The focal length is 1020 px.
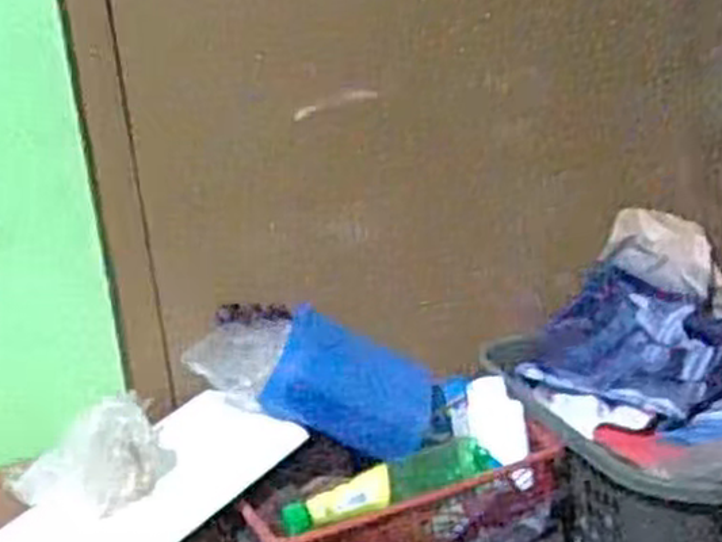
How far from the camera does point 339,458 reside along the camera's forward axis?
1075 millimetres

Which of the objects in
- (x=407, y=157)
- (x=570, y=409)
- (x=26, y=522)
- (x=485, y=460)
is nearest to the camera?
(x=26, y=522)

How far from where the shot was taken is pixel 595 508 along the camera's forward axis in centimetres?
104.2

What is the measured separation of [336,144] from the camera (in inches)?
49.32

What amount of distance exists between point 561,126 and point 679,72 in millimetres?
160

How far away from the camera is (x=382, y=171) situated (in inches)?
50.88

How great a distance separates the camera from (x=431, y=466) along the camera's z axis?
1.079 metres

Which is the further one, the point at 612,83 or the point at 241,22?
the point at 612,83

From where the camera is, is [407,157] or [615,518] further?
[407,157]

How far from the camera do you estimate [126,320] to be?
1.115m

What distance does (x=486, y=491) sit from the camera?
1.054 meters

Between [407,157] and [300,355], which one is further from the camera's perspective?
[407,157]

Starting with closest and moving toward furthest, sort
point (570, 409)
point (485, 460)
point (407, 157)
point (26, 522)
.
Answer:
point (26, 522) → point (485, 460) → point (570, 409) → point (407, 157)

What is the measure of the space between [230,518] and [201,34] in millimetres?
520

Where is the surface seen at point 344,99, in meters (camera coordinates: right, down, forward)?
(-0.020, -0.207, 1.237)

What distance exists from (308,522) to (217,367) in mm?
189

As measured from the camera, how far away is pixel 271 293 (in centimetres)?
125.0

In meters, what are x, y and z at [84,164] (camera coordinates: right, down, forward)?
(-0.287, -0.110, 1.059)

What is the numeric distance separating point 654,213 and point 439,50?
34.8cm

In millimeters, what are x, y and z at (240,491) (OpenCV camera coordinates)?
(-122, 223, 1019)

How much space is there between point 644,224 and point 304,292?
0.441 meters

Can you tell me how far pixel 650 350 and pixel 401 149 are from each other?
0.396m

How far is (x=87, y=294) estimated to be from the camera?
1.082 m
